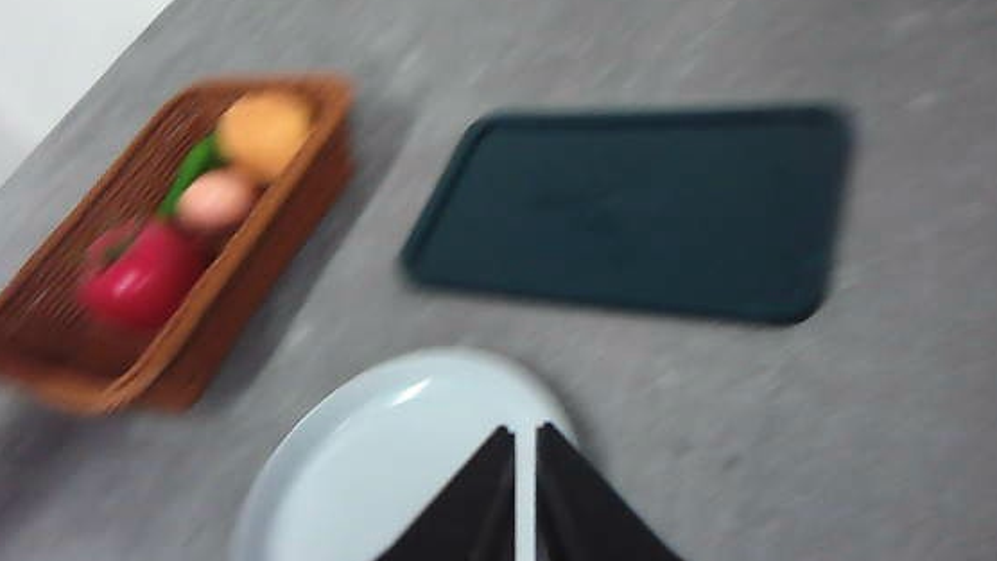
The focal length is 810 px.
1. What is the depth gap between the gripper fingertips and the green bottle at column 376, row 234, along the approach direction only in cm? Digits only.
can't see any green bottle
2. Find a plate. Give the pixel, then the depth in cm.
column 382, row 488, 43.1 cm
